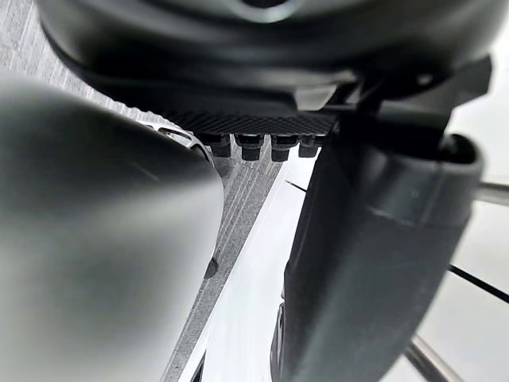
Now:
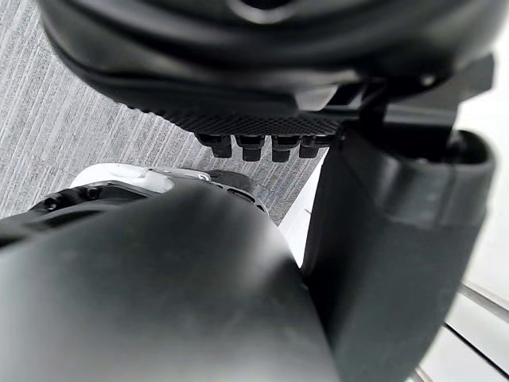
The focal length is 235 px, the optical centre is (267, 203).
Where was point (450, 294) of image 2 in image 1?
on the gripper
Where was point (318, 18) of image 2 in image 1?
on the gripper
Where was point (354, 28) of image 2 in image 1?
on the gripper
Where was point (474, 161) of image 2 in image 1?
on the gripper
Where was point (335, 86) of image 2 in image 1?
on the gripper
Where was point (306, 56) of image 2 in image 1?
on the gripper
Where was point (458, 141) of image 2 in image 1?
on the gripper
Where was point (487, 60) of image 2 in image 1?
on the gripper
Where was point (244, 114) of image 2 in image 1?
on the gripper
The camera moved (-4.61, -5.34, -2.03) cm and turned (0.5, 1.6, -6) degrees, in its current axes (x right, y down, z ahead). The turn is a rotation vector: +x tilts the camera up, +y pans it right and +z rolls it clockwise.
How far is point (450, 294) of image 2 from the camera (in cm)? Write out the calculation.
Match in image 1: it moves with the camera, so can't triangulate
Depth ≈ 4.8 cm
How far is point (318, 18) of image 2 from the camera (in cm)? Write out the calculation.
Match in image 1: it moves with the camera, so can't triangulate
Depth ≈ 4.0 cm
